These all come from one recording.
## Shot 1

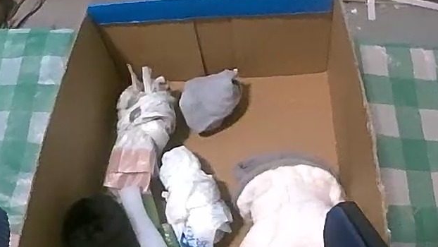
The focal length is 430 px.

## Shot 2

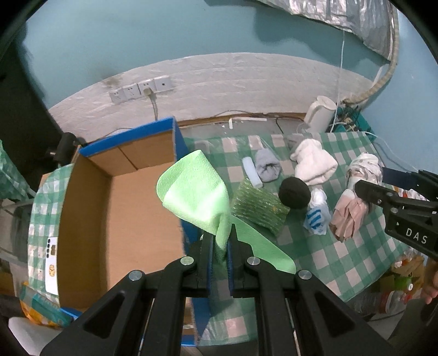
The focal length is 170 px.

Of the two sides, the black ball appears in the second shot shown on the right.
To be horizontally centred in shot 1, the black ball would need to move right.
